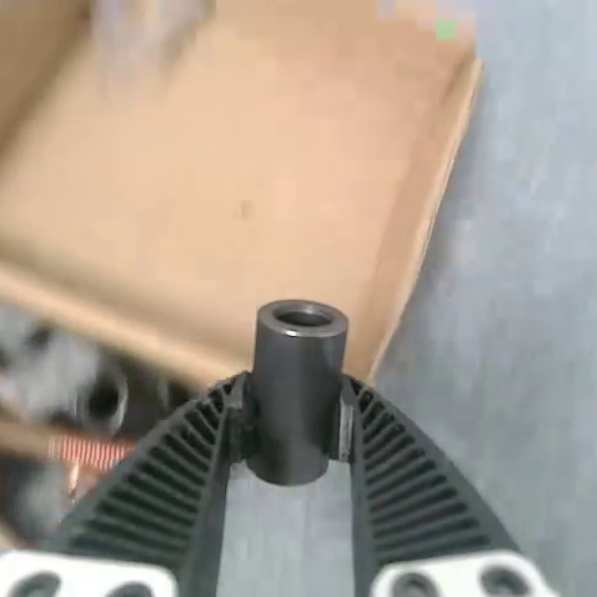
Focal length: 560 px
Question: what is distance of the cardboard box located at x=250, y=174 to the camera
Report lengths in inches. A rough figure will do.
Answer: 9 inches

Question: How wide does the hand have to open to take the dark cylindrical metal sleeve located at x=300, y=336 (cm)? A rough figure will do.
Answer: 2 centimetres

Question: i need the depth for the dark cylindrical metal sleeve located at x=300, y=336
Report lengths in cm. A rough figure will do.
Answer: 11 centimetres

